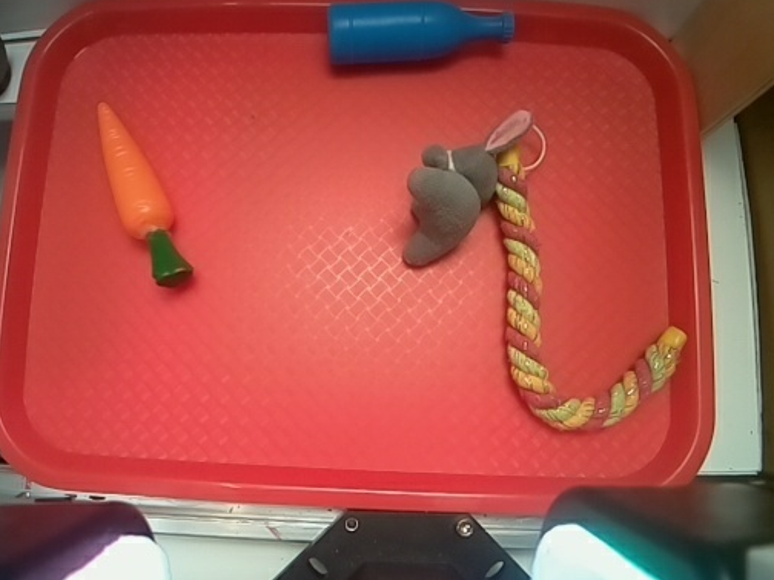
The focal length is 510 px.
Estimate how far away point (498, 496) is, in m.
0.276
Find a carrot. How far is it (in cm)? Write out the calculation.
Pixel: (135, 189)
Edges: (115, 205), (159, 184)
Apparent span = sqrt((159 - 115)**2 + (205 - 184)**2) = 49 px
True span ~ 3.0 cm
Distance = focal length * true span / apparent span = 510 * 3.0 / 49 = 31.2 cm
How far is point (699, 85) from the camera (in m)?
0.296
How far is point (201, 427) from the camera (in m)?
0.299
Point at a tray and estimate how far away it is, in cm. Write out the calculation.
Pixel: (323, 422)
Edges: (343, 503), (360, 71)
Apparent span = sqrt((360 - 343)**2 + (503 - 71)**2) = 432 px
True span ~ 26.4 cm
Distance = focal length * true span / apparent span = 510 * 26.4 / 432 = 31.2 cm
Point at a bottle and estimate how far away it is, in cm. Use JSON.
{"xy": [413, 32], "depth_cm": 29.4}
